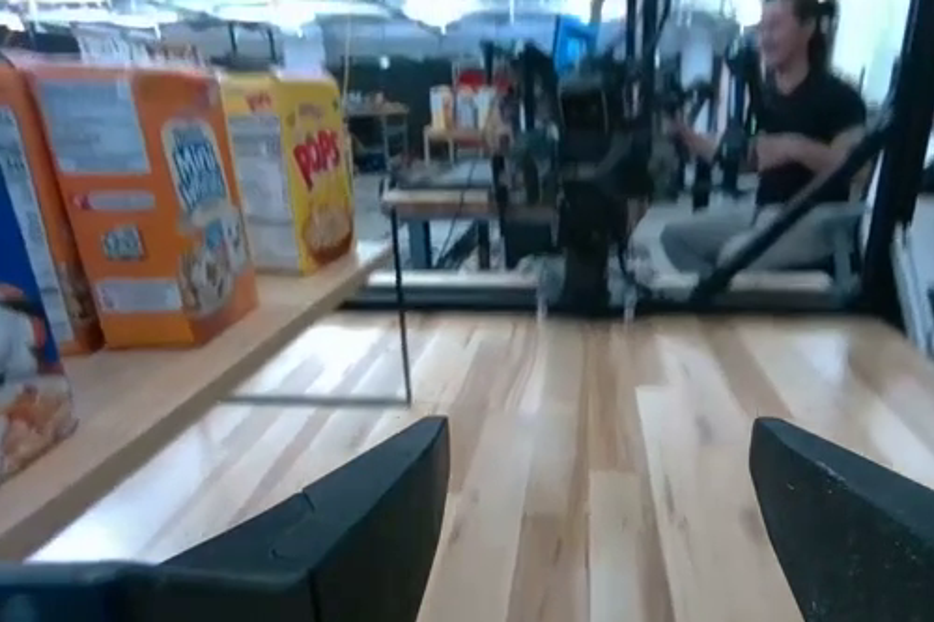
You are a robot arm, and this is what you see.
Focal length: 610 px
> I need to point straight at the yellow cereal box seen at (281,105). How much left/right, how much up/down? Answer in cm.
Left 17.6 cm, up 6.5 cm.
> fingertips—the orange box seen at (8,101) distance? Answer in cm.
27.8 cm.
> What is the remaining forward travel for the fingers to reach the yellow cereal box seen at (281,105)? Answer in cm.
29.2 cm.
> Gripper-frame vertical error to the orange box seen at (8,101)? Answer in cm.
Up 6.3 cm.
